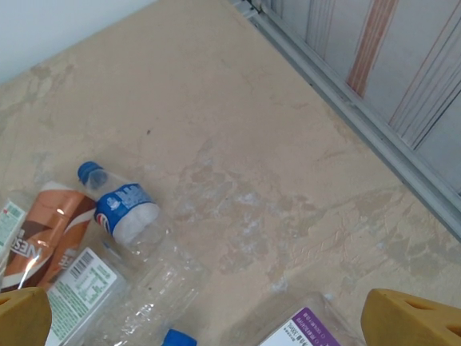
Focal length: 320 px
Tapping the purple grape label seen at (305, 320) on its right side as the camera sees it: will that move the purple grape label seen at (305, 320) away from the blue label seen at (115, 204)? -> no
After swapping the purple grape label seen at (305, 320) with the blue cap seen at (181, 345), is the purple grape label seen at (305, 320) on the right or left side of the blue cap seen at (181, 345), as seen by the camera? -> left
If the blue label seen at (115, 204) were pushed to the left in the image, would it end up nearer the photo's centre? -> no
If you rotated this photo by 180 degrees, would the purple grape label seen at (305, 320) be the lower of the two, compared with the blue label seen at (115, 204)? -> no
